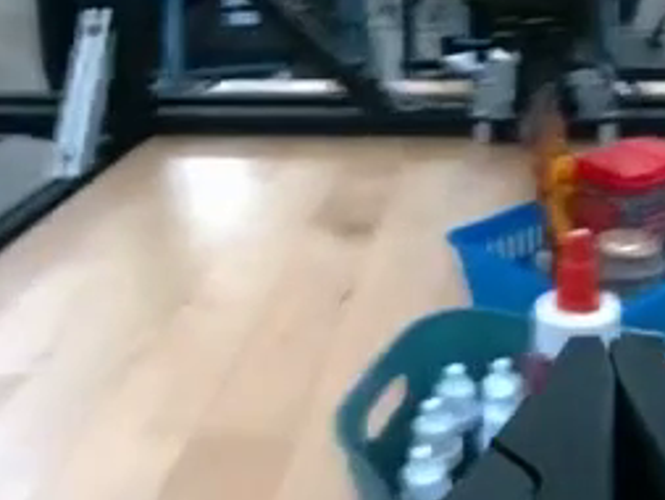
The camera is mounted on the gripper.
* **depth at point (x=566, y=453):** 71 mm
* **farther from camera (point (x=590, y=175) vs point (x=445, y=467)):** point (x=590, y=175)
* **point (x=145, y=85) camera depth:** 788 mm
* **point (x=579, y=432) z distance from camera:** 74 mm
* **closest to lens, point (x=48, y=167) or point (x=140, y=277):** point (x=140, y=277)
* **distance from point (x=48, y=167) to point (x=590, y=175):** 470 mm
